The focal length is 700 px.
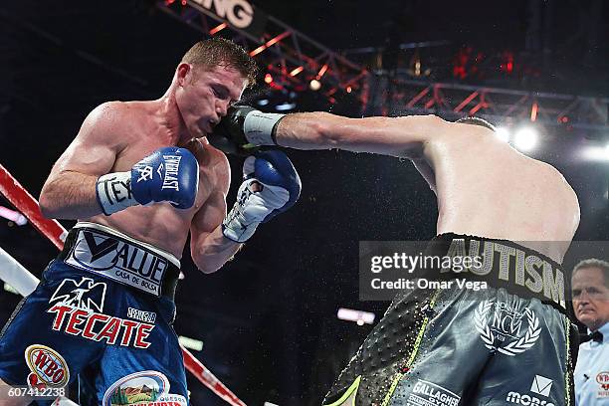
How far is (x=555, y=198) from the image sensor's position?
178cm

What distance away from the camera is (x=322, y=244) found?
7.15m

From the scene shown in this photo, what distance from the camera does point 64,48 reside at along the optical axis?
26.8 ft

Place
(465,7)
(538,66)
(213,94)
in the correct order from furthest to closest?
(465,7) > (538,66) > (213,94)

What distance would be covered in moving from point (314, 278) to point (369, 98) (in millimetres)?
2500

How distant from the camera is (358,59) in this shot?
6750 millimetres

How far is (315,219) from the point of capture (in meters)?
7.19

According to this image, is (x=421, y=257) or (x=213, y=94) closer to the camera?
(x=421, y=257)

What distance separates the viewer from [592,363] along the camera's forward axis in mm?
3090

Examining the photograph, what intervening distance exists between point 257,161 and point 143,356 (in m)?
0.71

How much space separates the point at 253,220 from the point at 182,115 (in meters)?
0.48

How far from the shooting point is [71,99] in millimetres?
8508

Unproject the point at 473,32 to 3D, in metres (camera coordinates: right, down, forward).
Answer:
(1.51, -1.53, 6.30)

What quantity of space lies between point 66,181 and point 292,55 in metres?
4.13

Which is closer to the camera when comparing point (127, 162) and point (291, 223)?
point (127, 162)

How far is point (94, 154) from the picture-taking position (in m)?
2.16

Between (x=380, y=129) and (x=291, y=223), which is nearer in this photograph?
(x=380, y=129)

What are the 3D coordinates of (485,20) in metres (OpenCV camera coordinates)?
(1.65, -1.66, 6.41)

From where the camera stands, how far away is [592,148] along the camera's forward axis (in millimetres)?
5840

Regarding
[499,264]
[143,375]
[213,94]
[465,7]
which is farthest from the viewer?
[465,7]

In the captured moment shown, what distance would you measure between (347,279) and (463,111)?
2197mm

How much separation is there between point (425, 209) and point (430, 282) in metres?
4.52

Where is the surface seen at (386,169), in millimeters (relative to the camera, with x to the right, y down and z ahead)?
(694, -282, 5945)
